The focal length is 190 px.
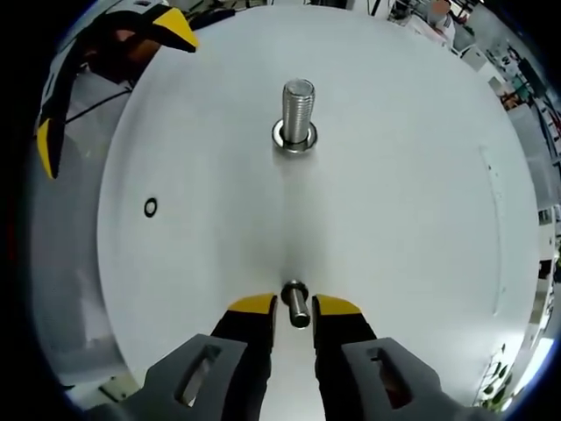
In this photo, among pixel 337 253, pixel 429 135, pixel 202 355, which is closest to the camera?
pixel 202 355

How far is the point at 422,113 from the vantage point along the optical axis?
166 mm

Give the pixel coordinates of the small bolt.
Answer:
(297, 307)

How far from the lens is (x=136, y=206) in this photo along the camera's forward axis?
143 mm

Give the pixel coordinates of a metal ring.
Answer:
[295, 149]

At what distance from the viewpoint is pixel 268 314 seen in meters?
0.080

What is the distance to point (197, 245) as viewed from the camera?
0.138 meters

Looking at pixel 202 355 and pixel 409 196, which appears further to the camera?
pixel 409 196

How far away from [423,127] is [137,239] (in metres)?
0.339

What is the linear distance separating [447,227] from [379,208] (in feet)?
0.307

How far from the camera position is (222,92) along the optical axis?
0.164 meters

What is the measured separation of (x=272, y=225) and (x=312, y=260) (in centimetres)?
4.1

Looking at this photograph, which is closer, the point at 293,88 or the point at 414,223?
the point at 293,88

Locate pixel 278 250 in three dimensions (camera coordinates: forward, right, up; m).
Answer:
(0.138, -0.007, -0.027)

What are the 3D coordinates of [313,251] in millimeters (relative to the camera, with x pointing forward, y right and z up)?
(139, 20, -28)

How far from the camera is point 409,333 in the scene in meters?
0.125

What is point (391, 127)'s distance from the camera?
0.523 feet

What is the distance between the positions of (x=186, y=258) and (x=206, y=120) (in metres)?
0.133

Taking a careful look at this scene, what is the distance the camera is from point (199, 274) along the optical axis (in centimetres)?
13.4
